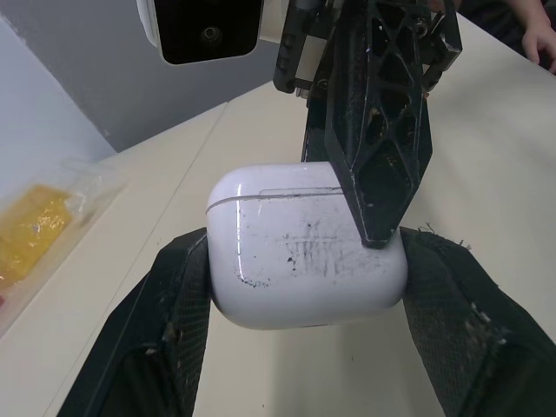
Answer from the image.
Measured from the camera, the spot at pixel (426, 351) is 7.6 cm away.
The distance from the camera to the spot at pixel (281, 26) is 13.2 cm.
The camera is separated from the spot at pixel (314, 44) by 11.9 cm.
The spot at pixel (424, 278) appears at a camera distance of 7.8 cm.
